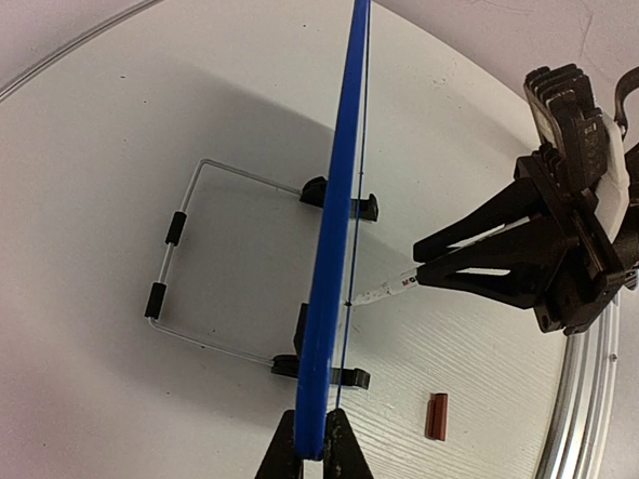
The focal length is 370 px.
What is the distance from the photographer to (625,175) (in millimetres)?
125

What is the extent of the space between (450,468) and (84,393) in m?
0.301

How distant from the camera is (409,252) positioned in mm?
349

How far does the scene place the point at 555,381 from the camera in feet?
1.092

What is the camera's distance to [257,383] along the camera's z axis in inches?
10.22

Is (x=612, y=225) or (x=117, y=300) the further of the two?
(x=117, y=300)

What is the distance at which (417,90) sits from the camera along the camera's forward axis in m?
0.479

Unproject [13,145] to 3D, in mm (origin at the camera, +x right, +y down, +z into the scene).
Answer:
(-317, -96, 281)

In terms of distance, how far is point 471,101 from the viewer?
512mm

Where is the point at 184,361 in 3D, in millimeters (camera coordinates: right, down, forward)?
(-100, 91, 251)

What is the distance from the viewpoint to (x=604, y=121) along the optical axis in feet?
0.361

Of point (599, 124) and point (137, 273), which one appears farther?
point (137, 273)

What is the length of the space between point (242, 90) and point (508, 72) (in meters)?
0.512

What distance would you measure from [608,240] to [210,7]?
553 millimetres

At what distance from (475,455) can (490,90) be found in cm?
55.1

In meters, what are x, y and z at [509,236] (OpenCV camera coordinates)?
(0.099, -0.001, 0.174)

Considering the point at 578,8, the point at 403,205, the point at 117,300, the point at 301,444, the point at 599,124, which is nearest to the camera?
the point at 301,444

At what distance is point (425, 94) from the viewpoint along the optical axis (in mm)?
479

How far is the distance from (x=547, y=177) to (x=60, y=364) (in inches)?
13.92

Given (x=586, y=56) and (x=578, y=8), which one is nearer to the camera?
(x=578, y=8)

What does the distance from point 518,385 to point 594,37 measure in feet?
1.907

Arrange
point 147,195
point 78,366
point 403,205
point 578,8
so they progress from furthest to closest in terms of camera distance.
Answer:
point 578,8 > point 403,205 > point 147,195 > point 78,366

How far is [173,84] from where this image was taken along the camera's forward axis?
0.366 m
